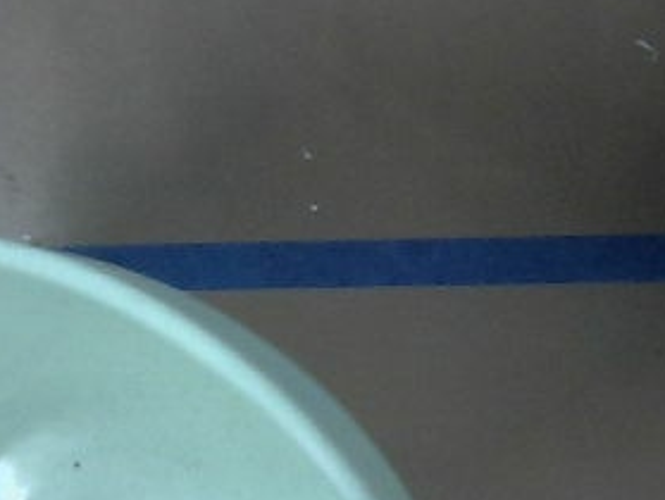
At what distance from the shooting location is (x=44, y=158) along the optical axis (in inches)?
8.73

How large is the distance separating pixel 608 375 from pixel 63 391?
108 millimetres

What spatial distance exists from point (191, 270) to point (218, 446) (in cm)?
4.8

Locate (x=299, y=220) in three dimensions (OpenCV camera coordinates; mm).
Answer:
(-7, -6, 221)

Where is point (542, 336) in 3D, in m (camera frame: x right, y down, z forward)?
(0.043, 0.018, 0.223)

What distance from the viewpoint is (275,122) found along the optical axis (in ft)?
0.713

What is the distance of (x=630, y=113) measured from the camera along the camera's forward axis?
21.3 centimetres

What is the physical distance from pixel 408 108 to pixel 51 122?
70 mm

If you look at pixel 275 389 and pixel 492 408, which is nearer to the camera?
pixel 275 389

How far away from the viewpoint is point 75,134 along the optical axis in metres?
0.220

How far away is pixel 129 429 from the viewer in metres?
0.194

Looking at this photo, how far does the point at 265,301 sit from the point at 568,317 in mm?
62

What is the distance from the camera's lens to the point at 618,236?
0.714 ft

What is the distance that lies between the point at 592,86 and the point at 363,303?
6.2 centimetres

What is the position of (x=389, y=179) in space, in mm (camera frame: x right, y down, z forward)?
(11, -14, 218)

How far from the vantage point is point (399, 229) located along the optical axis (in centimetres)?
22.0

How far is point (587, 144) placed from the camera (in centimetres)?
21.4

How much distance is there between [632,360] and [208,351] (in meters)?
0.101

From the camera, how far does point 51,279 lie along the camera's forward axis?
0.162m
